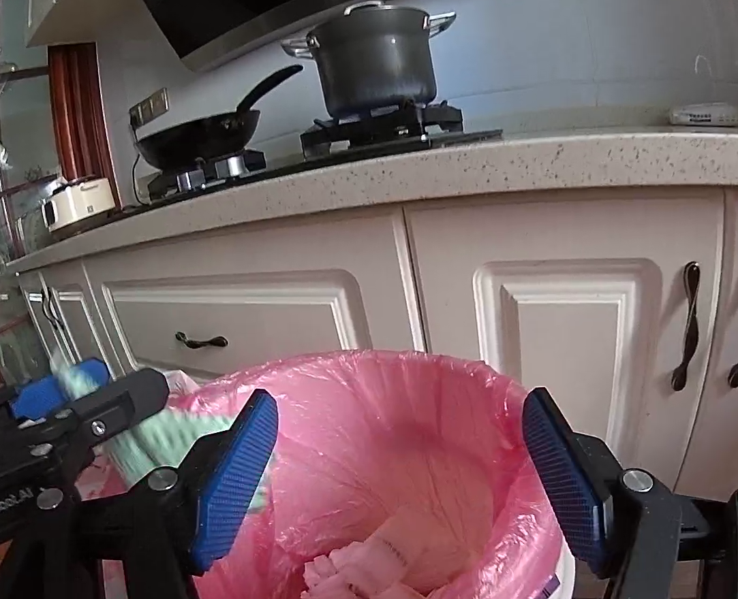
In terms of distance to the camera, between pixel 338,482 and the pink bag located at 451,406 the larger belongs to pixel 338,482.
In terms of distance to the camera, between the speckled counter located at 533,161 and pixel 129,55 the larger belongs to pixel 129,55.
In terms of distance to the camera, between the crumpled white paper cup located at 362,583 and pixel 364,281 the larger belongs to pixel 364,281.
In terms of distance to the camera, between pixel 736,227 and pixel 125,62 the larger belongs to pixel 125,62.
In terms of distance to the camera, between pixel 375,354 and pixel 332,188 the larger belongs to pixel 332,188.
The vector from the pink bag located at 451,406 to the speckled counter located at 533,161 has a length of 19.2 cm.
